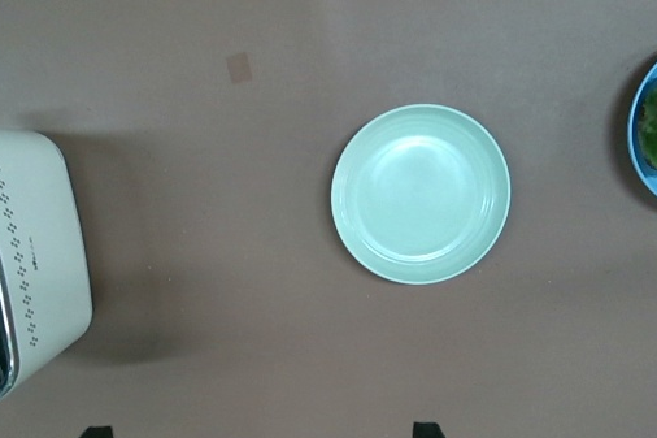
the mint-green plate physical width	20.0 cm
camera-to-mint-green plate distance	57.0 cm
